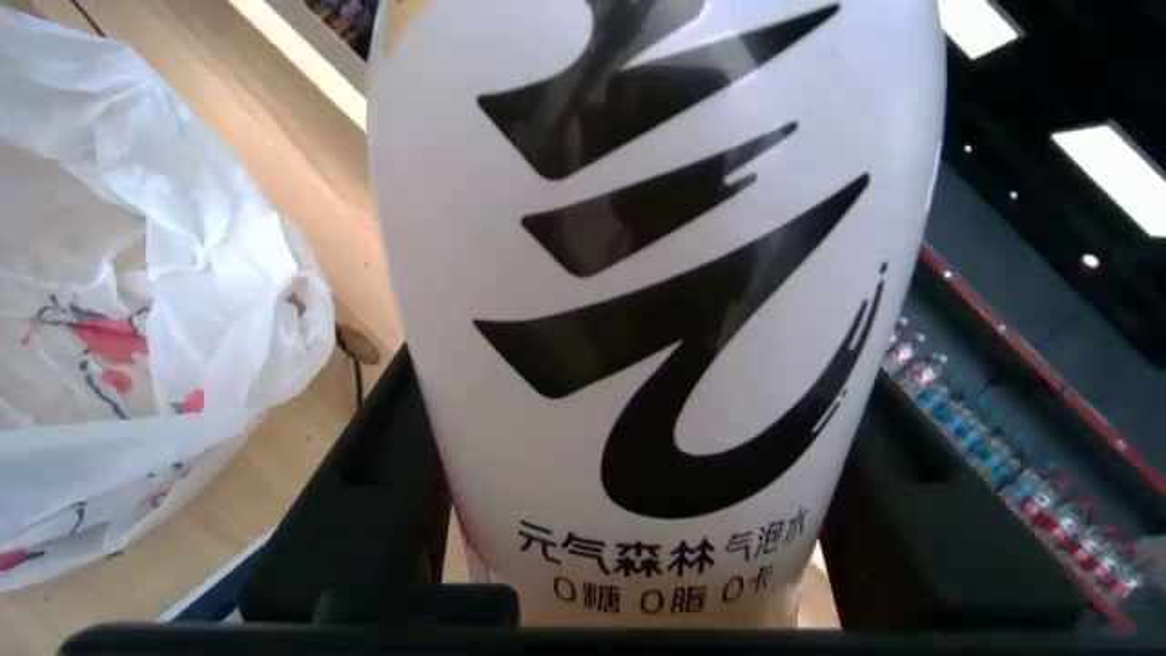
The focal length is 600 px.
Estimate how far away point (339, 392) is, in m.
0.462
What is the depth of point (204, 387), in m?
0.332
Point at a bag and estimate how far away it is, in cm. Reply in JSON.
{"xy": [168, 328], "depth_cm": 35.2}
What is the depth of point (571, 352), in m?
0.062
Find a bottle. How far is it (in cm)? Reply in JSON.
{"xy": [645, 155], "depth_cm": 5.3}
